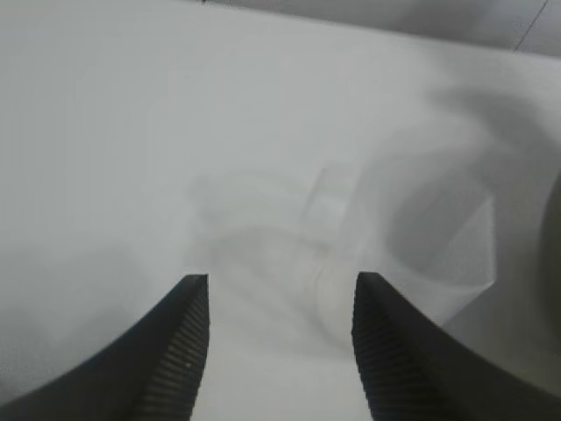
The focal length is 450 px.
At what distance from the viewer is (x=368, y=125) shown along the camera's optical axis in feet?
1.12

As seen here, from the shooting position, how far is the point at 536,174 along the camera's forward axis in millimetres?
339

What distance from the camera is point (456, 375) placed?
7.3cm

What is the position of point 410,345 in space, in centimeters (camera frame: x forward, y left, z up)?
(8.3, -2.3, -2.7)

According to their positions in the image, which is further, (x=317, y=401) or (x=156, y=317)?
(x=317, y=401)

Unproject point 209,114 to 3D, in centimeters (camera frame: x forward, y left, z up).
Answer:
(31.7, 5.3, 5.9)

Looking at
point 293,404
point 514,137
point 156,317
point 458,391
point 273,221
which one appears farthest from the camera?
point 514,137

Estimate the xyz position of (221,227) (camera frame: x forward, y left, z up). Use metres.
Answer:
(0.256, 0.037, -0.016)

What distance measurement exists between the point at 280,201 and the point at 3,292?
0.489ft

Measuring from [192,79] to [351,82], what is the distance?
12.9 centimetres

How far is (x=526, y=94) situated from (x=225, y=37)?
0.27 metres

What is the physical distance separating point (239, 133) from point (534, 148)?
9.14 inches

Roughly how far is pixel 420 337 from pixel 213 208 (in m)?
0.19

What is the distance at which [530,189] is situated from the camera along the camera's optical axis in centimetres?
32.7

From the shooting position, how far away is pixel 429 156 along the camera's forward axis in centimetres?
33.0

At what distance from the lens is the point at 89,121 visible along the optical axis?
294 mm

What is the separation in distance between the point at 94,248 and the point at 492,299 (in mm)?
220

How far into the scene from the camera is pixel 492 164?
33.7 cm

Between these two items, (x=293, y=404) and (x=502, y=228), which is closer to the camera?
(x=293, y=404)

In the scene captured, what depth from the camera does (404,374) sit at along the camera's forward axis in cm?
8.2

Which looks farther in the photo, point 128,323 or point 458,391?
point 128,323

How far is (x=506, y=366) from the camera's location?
0.23 metres

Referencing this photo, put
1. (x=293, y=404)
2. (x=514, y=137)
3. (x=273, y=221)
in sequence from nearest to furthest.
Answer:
(x=293, y=404), (x=273, y=221), (x=514, y=137)
